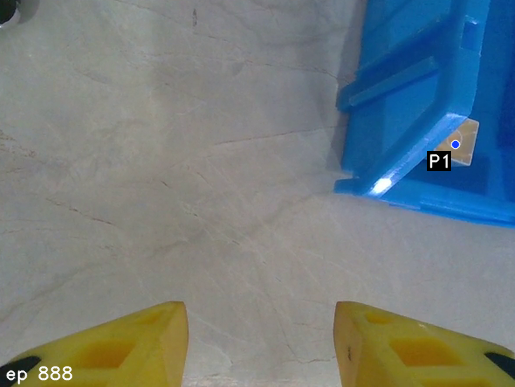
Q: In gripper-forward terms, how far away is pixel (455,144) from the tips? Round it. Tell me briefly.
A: I'd say 16 centimetres.
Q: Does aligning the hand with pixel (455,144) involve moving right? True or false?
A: True
